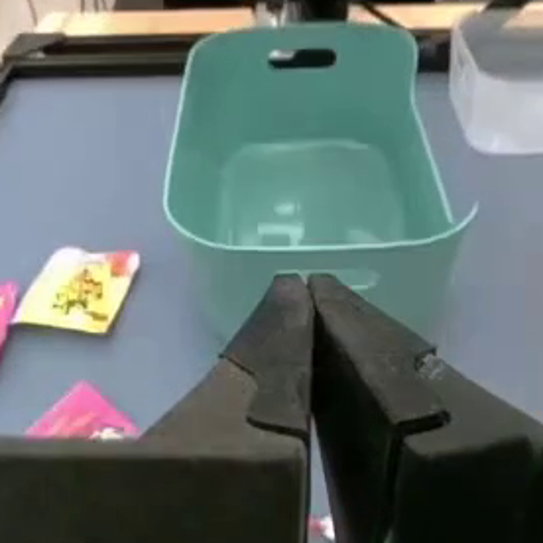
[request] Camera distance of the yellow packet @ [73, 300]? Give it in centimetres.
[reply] 47.8 cm
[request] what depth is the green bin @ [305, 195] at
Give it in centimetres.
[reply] 56.5 cm
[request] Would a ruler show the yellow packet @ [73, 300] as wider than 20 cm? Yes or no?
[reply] no
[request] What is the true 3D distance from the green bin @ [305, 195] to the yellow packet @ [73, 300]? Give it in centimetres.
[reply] 21.7 cm
